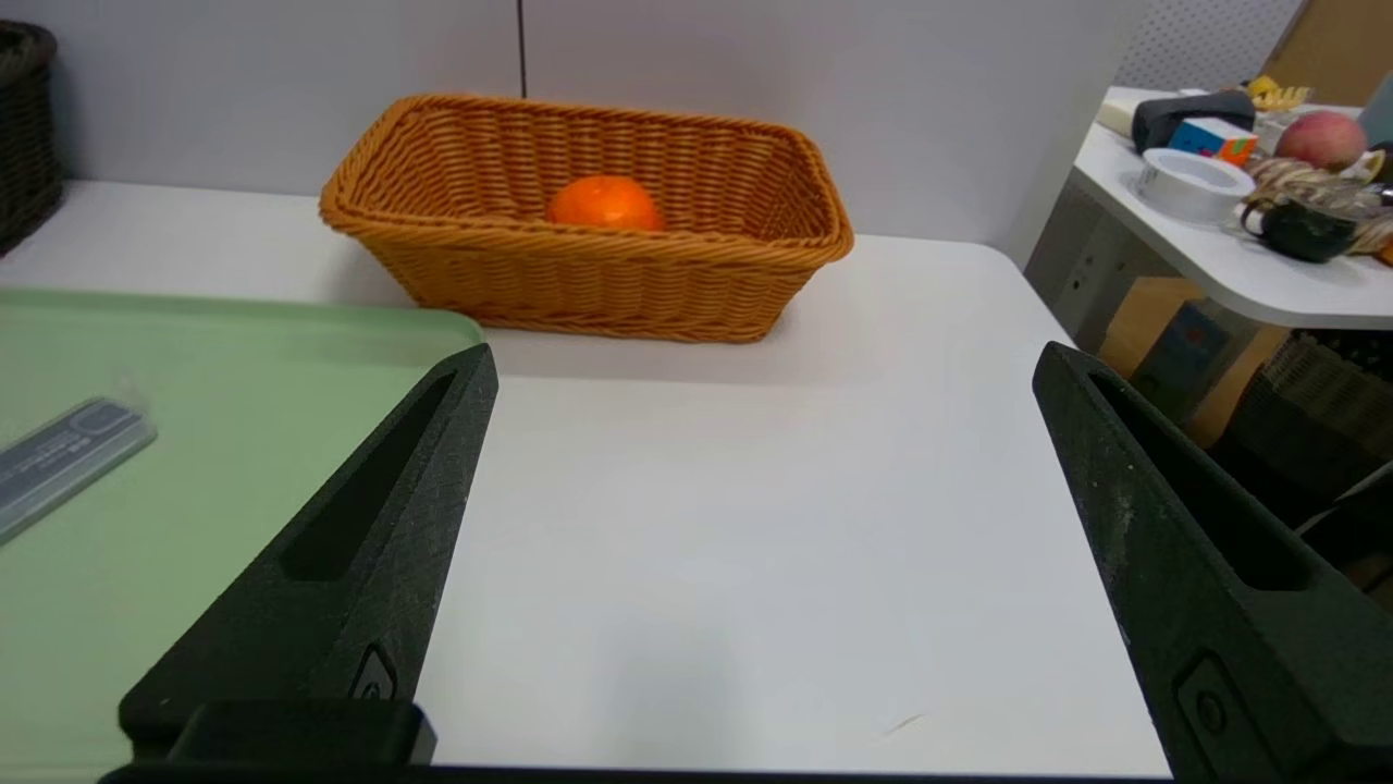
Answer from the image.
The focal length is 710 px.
Along its longest axis, how long is the orange basket at 447,181?
(a) 0.289 metres
(b) 0.167 metres
Answer:
(a)
